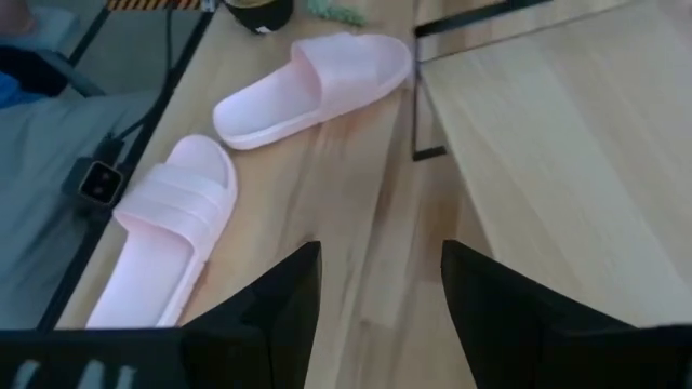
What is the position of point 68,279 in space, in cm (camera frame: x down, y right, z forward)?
(9.6, -32.8, 40.1)

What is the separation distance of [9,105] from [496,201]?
1.00 m

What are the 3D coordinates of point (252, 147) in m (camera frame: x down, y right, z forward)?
(-0.059, -0.121, 0.424)

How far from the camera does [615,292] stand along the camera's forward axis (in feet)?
0.63

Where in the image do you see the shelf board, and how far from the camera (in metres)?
[562, 130], 0.231 metres

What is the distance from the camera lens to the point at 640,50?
24.6 centimetres

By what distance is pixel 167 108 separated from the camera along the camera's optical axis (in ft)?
1.58

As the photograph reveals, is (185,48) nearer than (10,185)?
Yes

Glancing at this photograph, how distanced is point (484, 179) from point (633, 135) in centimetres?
9.9

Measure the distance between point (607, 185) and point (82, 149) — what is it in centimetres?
80.2

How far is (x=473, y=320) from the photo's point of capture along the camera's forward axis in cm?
8.5

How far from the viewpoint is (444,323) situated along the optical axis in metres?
0.33

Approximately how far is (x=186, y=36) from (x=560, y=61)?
1.697 ft

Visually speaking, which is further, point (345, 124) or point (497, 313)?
point (345, 124)

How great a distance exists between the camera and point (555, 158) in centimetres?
22.5

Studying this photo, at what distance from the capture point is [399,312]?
34.1 cm

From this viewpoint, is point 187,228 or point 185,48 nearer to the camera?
point 187,228

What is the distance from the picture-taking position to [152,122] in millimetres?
476
